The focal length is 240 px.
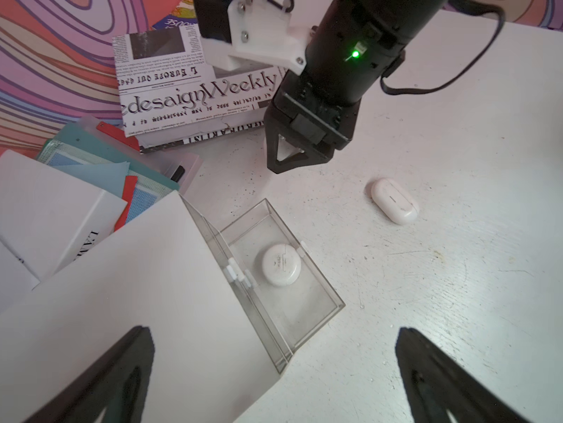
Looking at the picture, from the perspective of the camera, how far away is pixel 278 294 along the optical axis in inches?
11.79

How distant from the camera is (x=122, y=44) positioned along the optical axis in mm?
370

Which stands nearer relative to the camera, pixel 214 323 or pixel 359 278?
pixel 214 323

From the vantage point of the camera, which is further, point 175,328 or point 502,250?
point 502,250

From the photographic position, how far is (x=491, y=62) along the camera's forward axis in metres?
0.398

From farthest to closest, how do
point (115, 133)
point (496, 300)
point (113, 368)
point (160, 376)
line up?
point (115, 133) → point (496, 300) → point (160, 376) → point (113, 368)

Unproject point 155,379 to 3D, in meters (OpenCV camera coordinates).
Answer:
(-0.079, 0.099, 0.151)

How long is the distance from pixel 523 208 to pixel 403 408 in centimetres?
27.5

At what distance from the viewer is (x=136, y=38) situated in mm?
378

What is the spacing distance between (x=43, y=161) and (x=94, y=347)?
0.350 metres

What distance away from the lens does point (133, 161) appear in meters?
0.359

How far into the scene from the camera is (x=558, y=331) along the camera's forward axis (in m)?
0.250

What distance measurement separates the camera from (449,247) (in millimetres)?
296

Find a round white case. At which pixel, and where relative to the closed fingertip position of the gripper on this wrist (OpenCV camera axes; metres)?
[280, 265], offset (-0.002, 0.013, 0.197)

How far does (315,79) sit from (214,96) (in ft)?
0.751

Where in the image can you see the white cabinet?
(110, 311)

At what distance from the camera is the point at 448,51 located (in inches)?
16.49

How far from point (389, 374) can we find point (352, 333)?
50 millimetres

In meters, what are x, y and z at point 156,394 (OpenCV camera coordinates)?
(-0.077, 0.105, 0.148)
